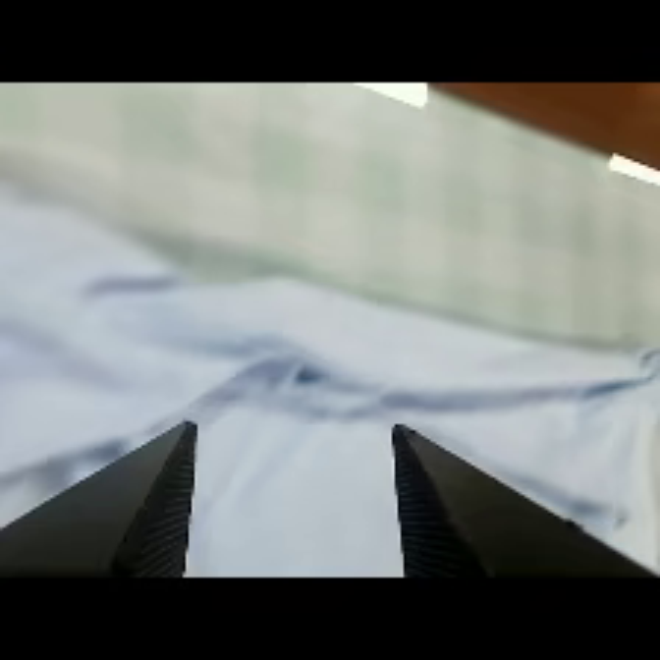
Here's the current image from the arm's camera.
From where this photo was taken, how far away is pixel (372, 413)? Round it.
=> around 43 cm
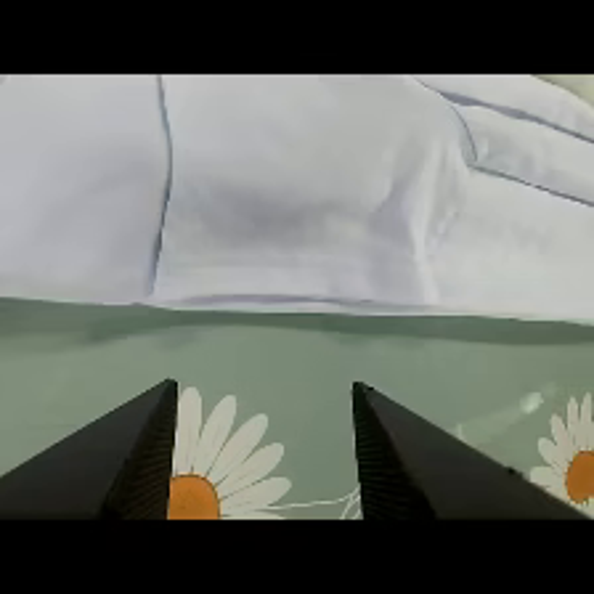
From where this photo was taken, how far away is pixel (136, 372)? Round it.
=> around 28 cm
